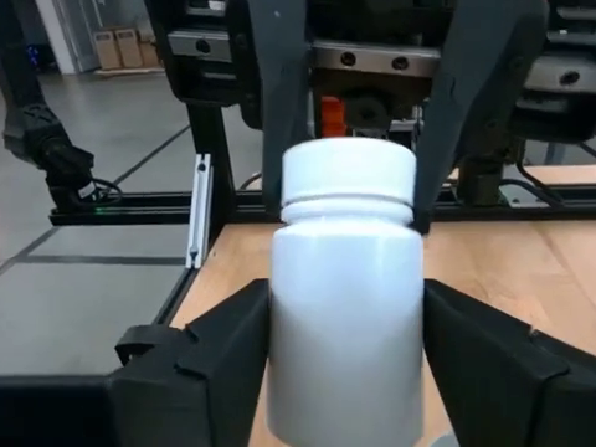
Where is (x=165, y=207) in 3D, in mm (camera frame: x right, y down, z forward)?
(-195, -23, 596)

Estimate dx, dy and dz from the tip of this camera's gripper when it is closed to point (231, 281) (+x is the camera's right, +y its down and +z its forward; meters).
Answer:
(-0.088, 0.047, 0.354)

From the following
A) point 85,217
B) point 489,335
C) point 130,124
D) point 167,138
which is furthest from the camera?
point 130,124

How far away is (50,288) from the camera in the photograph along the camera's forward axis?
1.860 m

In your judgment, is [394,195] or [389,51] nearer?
[394,195]

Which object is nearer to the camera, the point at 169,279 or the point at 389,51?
the point at 389,51

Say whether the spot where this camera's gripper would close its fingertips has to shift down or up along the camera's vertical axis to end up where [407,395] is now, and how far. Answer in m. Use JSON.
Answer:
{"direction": "down", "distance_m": 0.020}

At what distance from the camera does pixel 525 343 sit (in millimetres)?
67

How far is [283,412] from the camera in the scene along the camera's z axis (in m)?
0.094

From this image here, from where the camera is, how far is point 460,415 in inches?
3.21

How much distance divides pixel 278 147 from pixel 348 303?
51 mm

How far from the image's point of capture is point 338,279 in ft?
0.298

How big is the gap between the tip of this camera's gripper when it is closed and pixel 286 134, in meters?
0.048

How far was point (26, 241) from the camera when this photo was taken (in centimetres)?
226.5

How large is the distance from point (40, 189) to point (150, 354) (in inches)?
134.41

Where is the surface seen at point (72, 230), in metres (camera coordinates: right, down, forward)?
(-1.313, 0.040, 2.343)

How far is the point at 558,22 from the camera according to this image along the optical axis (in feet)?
0.478

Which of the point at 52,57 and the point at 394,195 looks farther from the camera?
the point at 52,57

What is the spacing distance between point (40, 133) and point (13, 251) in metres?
2.069

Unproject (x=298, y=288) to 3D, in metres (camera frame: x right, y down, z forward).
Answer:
(0.000, 0.015, 0.093)

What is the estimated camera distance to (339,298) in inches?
3.55

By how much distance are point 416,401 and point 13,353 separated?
6.078 ft

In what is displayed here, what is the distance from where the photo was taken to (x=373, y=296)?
3.57 inches

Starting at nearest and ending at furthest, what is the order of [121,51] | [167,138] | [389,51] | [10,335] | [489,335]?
[489,335]
[389,51]
[10,335]
[167,138]
[121,51]

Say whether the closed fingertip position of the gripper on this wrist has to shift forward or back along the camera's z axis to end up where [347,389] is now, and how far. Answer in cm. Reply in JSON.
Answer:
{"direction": "back", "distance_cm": 2.1}

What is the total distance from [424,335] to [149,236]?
2284mm

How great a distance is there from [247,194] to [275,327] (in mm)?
522
